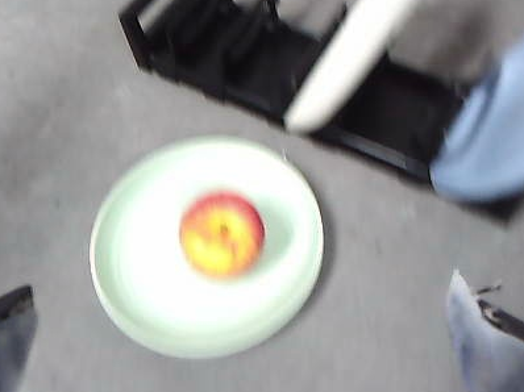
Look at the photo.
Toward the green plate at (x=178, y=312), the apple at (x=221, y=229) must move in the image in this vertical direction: down.
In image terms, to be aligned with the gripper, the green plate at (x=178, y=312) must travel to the right.
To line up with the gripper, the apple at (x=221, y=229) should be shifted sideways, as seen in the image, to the right.
